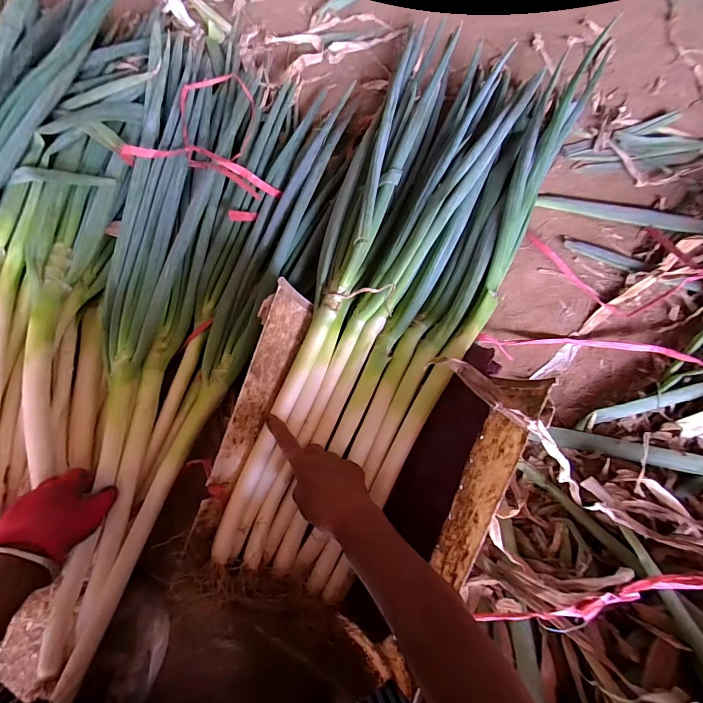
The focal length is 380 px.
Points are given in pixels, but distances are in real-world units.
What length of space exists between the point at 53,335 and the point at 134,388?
11.6 cm

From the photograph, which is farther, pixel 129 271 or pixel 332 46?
pixel 332 46

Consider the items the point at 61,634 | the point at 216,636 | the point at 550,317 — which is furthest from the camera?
the point at 550,317

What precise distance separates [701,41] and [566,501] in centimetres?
92.4

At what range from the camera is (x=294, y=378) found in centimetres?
48.8

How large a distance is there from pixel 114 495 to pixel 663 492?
66.1 centimetres

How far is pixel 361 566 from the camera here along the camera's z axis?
350mm

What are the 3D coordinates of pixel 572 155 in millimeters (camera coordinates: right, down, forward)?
(387, -343, 660)

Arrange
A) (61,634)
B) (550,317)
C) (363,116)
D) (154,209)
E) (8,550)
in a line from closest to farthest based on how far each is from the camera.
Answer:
(8,550) < (61,634) < (154,209) < (550,317) < (363,116)

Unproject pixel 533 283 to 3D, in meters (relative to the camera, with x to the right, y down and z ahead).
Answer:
(0.292, -0.109, 0.603)

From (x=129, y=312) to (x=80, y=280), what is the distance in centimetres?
8.1

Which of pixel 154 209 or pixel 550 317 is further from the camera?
pixel 550 317

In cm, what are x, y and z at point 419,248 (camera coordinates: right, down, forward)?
(9.5, -14.4, 52.4)

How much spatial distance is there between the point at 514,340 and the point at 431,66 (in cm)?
45.0

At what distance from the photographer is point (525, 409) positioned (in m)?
0.413

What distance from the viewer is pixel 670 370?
1.834 ft

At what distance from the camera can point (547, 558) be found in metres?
0.453

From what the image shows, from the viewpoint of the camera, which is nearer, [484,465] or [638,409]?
[484,465]

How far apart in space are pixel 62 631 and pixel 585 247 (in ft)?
2.857

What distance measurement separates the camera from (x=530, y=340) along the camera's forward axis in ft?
1.893

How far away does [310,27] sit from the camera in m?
0.708

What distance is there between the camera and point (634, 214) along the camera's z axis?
636 mm

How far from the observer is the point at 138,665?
0.430 meters
